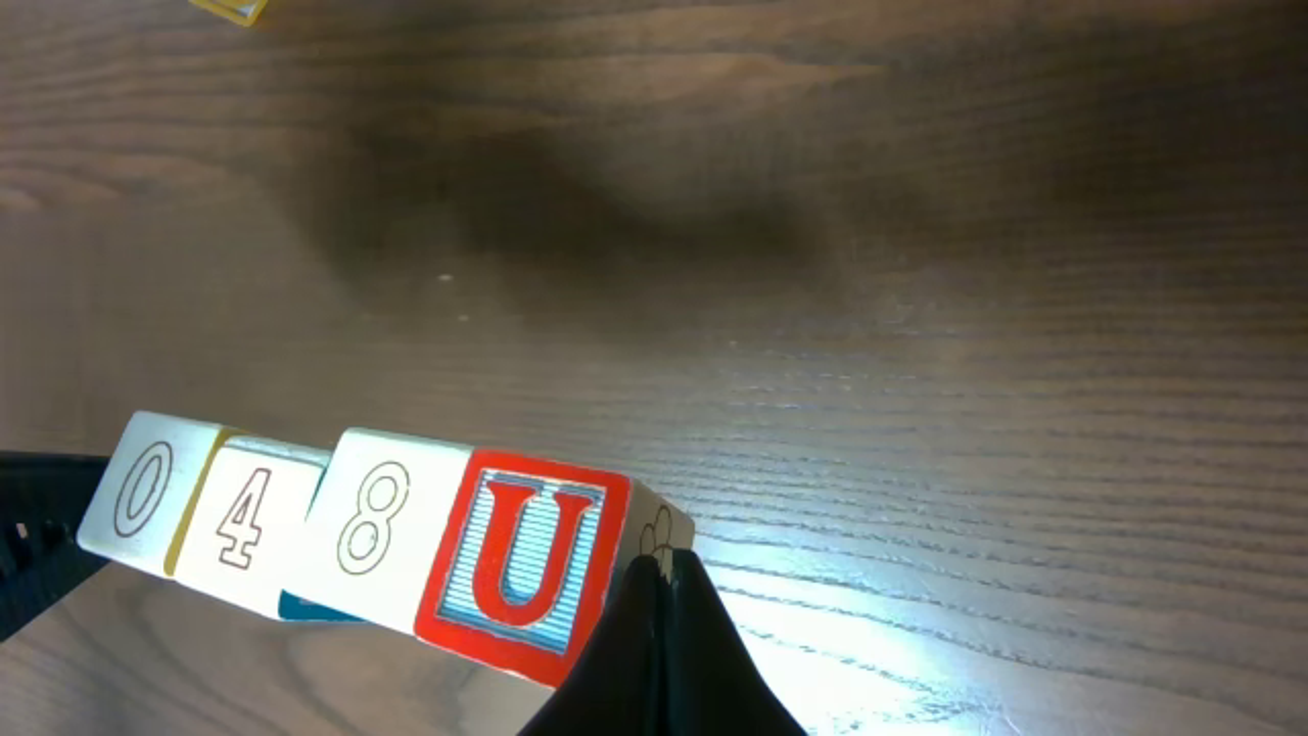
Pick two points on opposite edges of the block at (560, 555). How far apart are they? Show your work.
Real size: about 2.9 cm
Edge pixels: (520, 674), (590, 471)
Size in pixels = sqrt((590 - 520)^2 + (674 - 471)^2) = 215 px
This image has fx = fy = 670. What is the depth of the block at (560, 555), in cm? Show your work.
Depth = focal length * real size / size in pixels = 670 * 2.9 / 215 = 9.0 cm
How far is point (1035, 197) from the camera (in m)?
0.17
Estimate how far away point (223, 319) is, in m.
0.31
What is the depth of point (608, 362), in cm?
22.7
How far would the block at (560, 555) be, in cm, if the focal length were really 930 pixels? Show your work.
Depth = focal length * real size / size in pixels = 930 * 2.9 / 215 = 12.5 cm
